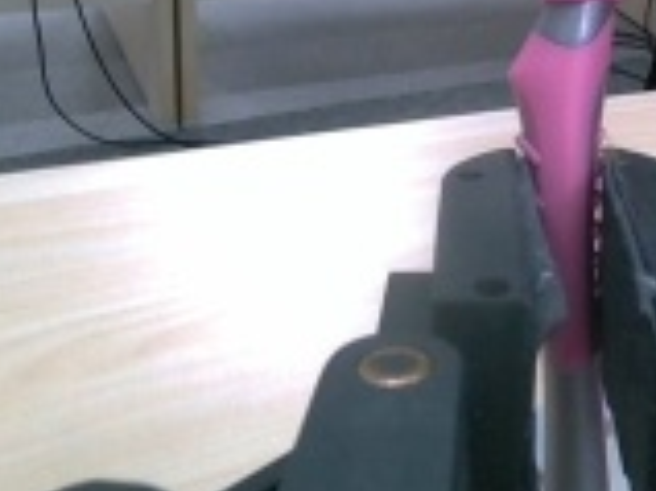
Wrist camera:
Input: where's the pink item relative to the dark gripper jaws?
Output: between the jaws
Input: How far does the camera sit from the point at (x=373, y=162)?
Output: around 408 millimetres
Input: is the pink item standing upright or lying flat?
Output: It's upright.
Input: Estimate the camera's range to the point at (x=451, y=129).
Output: around 435 millimetres
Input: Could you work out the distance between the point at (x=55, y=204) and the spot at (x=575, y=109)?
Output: around 297 millimetres
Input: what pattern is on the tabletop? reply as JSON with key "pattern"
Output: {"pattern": "wood grain"}
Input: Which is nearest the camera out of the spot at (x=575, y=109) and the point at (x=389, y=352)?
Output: the point at (x=389, y=352)
